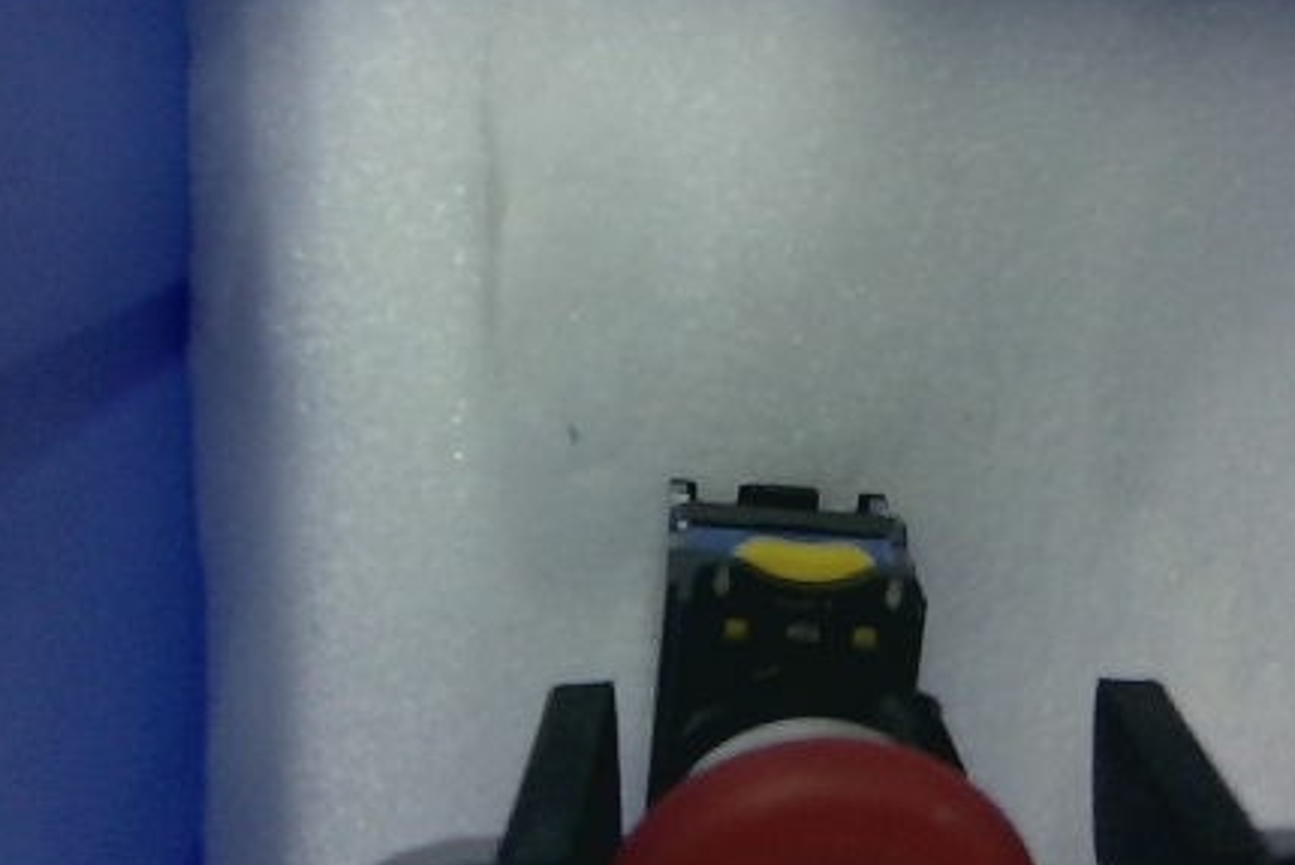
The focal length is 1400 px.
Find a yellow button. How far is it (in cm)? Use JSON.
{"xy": [799, 562], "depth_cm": 15.5}
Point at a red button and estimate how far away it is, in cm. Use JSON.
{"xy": [817, 857], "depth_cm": 11.6}
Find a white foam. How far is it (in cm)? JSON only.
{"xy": [1085, 251], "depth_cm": 18.3}
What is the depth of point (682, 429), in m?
0.185
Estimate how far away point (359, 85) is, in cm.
17.7
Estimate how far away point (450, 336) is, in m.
0.182
